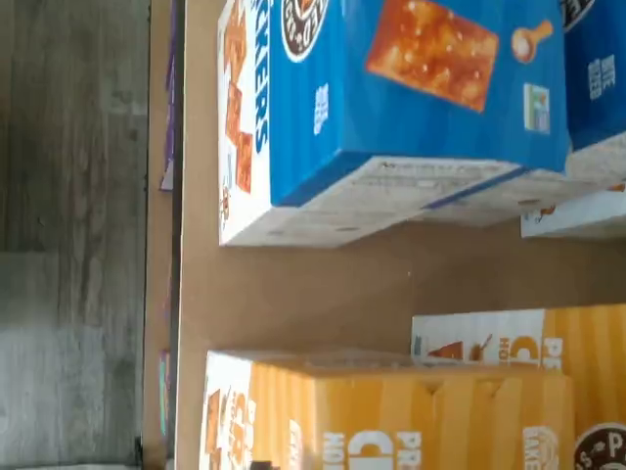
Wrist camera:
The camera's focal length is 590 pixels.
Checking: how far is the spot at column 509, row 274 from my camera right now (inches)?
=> 15.9 inches
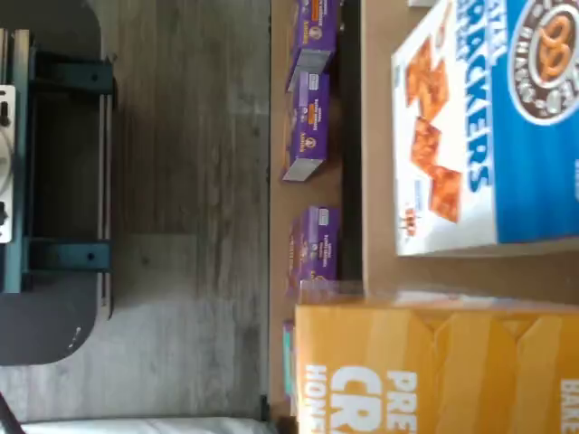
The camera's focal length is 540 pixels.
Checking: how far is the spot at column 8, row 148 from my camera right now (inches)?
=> 25.1 inches
